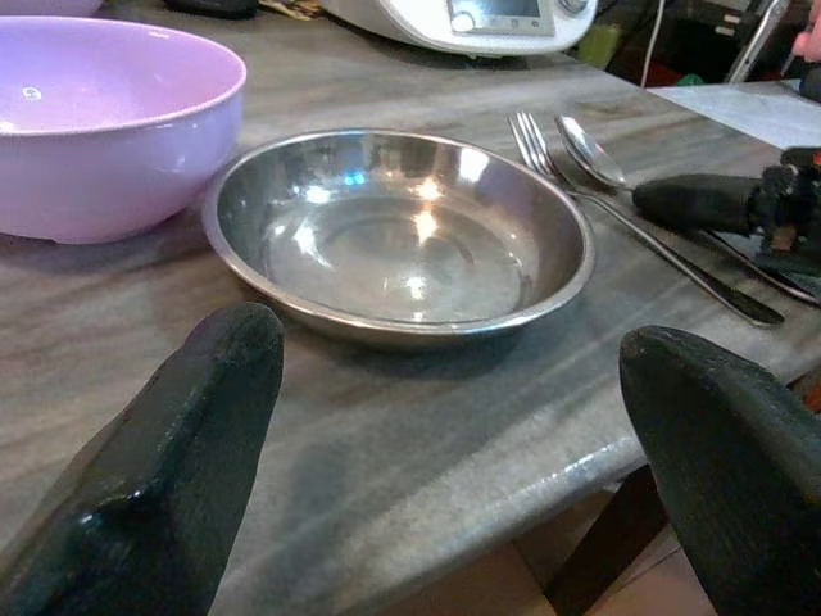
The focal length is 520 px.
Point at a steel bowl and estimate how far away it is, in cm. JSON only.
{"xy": [391, 238], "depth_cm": 24.0}
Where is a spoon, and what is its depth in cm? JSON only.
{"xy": [583, 148], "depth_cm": 34.7}
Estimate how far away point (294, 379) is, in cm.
17.7
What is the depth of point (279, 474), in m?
0.150
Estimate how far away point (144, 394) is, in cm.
6.8
